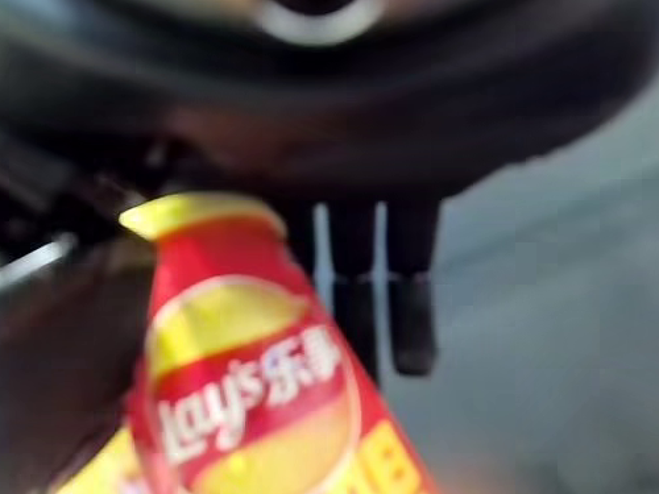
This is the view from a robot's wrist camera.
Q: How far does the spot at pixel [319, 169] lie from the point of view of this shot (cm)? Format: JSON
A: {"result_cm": 6.6}
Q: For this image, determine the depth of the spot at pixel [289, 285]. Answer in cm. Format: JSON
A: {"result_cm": 8.3}
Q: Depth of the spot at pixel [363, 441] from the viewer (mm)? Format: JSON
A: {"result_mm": 71}
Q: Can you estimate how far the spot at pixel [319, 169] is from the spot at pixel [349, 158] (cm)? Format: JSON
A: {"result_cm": 0.6}
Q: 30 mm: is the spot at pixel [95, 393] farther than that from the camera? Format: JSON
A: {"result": true}
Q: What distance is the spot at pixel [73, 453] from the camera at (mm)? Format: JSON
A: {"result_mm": 65}
